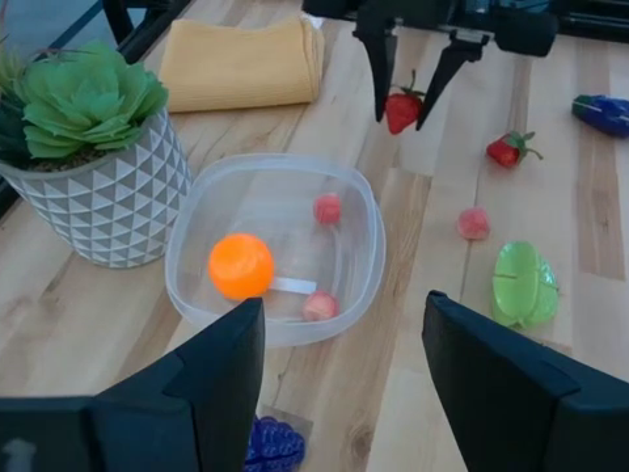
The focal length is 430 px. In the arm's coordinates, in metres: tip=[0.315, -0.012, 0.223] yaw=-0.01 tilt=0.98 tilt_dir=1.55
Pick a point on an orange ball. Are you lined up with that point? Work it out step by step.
Orange ball: pixel (241, 264)
Spot straight below the gripper: (314, 463)
Offset right in the image ≈ -0.055 m
Offset up in the image ≈ 0.130 m
Image right, in the arm's axes = (cos(yaw), sin(yaw)) = (cos(-0.01), sin(-0.01)) = (1.000, -0.010)
Image up, in the arm's axes = (-sin(yaw), cos(yaw)) = (0.010, 1.000)
Move = offset right * image right + offset up * image up = -0.055 * (1.000, -0.010) + 0.130 * (0.010, 1.000) = (-0.054, 0.131) m
Goal = tip + move = (0.315, -0.012) + (-0.054, 0.131) = (0.261, 0.119) m
Distance to move = sqrt((-0.054)^2 + 0.131^2) = 0.142 m
Lined up (within 0.02 m)? 0.142 >= 0.02, so no
